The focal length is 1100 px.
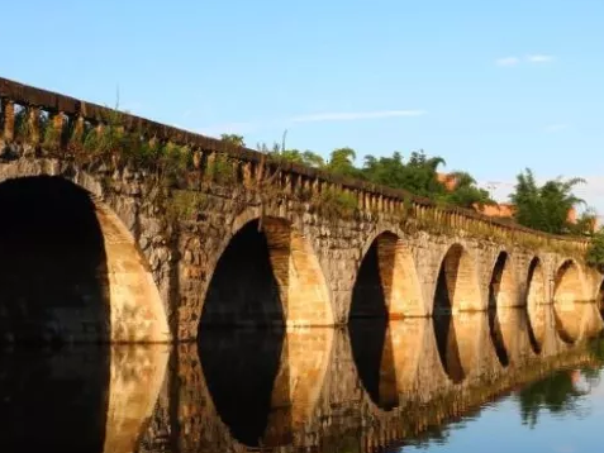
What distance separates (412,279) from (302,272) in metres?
8.82

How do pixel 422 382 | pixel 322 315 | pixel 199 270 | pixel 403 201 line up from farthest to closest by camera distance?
pixel 403 201
pixel 322 315
pixel 199 270
pixel 422 382

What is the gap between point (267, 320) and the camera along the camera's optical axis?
30.3 metres

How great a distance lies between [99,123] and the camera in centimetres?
1919

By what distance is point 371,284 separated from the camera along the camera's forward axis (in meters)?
38.1

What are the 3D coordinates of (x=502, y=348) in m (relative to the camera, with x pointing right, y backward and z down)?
(5.06, -27.45, 3.11)

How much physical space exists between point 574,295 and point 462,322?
35.6m

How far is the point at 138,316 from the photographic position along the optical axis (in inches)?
853

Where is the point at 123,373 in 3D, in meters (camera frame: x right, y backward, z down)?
(-2.79, -17.99, 2.34)

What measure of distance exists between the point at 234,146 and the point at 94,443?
507 inches

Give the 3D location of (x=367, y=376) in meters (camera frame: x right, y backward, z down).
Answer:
(1.13, -18.83, 2.57)

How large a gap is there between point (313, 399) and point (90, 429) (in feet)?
12.4

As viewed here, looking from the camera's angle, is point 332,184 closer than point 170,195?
No

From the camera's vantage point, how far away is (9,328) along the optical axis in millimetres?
23371

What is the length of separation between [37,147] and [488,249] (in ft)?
105

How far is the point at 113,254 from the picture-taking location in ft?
68.4

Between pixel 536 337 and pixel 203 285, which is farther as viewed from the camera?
pixel 536 337

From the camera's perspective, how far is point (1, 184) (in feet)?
58.9

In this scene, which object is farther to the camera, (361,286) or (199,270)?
(361,286)

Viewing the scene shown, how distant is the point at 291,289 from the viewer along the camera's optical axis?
96.1 ft

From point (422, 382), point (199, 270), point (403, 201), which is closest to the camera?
point (422, 382)

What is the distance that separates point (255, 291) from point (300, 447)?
18.9 meters

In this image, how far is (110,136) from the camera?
765 inches
